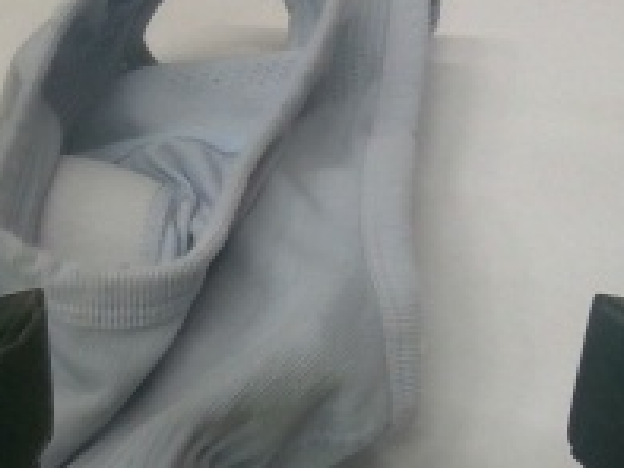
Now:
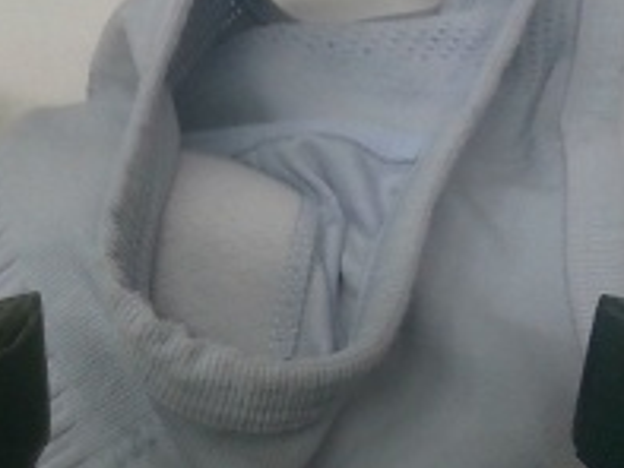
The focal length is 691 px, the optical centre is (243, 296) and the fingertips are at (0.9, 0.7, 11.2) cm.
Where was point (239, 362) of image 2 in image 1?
[92, 271]
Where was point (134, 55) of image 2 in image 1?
[20, 81]
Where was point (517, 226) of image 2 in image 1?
[329, 194]
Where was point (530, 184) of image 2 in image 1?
[342, 166]
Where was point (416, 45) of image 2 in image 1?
[255, 74]
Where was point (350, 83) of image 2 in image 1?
[202, 104]
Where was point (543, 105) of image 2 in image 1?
[357, 114]
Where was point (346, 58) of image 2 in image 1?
[200, 86]
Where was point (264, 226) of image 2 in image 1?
[127, 200]
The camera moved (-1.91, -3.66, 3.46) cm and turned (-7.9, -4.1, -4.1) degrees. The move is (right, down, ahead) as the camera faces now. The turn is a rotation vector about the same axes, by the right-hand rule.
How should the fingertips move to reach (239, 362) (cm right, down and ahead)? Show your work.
Same point in image 1: (92, 271)
Lens distortion: small
Without the rotation = (92, 271) rotated by (7.9, 4.1, 4.1) degrees = (147, 166)
Disparity in y = 166 - 362 = -196 px
Pixels from centre = 166 - 296 = -130 px
Depth = (focal length * move down - pixels from centre * move ahead) / disparity = (691 * (-3.66) - (-130) * 3.46) / (-196) = (-2529.06 - (-449.8)) / (-196) = -2079.26 / (-196) = 10.6 cm
Right of the camera = (x - centre x) * depth / focal length = (239 - 243) * 10.6 / 691 = -0.1 cm
Down from the camera = (y - centre y) * depth / focal length = (362 - 296) * 10.6 / 691 = 1.0 cm
Offset = (right, down, depth) - fingertips = (-0.1, 1.0, 10.6) - (0.9, 0.7, 11.2) = (-1.0, 0.3, -0.6) cm
Between the fingers? yes
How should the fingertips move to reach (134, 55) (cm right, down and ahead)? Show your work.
Same point in image 1: (20, 81)
Lens distortion: small
Without the rotation = (20, 81) rotated by (7.9, 4.1, 4.1) degrees = (83, -38)
Disparity in y = -38 - 55 = -93 px
Pixels from centre = -38 - 296 = -334 px
Depth = (focal length * move down - pixels from centre * move ahead) / disparity = (691 * (-3.66) - (-334) * 3.46) / (-93) = (-2529.06 - (-1155.64)) / (-93) = -1373.42 / (-93) = 14.8 cm
Right of the camera = (x - centre x) * depth / focal length = (134 - 243) * 14.8 / 691 = -2.3 cm
Down from the camera = (y - centre y) * depth / focal length = (55 - 296) * 14.8 / 691 = -5.2 cm
Offset = (right, down, depth) - fingertips = (-2.3, -5.2, 14.8) - (0.9, 0.7, 11.2) = (-3.2, -5.9, 3.6) cm
Between the fingers? no
